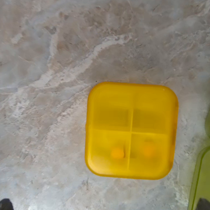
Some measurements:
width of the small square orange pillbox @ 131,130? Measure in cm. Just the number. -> 7.4
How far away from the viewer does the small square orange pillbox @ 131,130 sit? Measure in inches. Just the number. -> 6.0
